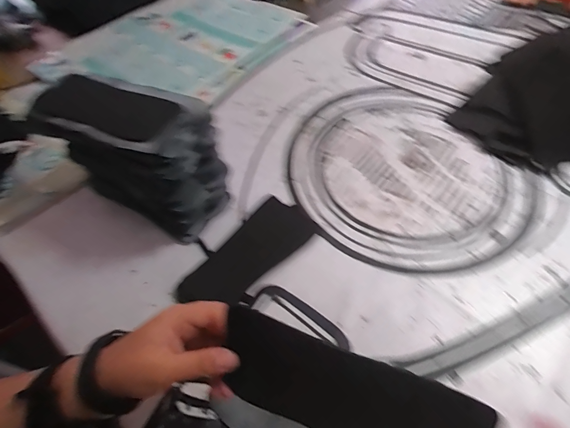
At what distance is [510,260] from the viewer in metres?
0.437

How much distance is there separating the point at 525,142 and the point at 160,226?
1.901ft

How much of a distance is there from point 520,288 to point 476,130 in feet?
0.922

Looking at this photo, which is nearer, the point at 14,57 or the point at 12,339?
the point at 12,339

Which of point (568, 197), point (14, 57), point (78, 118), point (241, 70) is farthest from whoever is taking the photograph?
point (14, 57)

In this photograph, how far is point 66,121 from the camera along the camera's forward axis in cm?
41.6

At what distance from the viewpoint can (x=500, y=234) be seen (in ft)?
1.504

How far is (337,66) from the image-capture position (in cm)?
70.9

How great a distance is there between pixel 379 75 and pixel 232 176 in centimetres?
38.9

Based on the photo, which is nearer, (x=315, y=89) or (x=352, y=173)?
(x=352, y=173)

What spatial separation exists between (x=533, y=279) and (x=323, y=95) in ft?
1.452

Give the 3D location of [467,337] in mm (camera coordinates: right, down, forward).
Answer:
(205, 138, 384)

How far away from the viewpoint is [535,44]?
0.585 metres

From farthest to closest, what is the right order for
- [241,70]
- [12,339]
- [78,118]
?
1. [12,339]
2. [241,70]
3. [78,118]

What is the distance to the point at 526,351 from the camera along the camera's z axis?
37.2 cm

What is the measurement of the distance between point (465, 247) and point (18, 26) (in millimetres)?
1305

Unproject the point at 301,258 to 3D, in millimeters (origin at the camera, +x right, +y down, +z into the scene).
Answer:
(22, 60, 454)

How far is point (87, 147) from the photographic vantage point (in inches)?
17.06

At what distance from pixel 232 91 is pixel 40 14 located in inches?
25.45

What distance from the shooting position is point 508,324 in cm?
38.9

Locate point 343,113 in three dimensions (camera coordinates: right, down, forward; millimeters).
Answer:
(107, -182, 622)

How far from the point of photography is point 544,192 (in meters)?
0.494

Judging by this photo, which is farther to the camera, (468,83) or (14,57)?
(14,57)
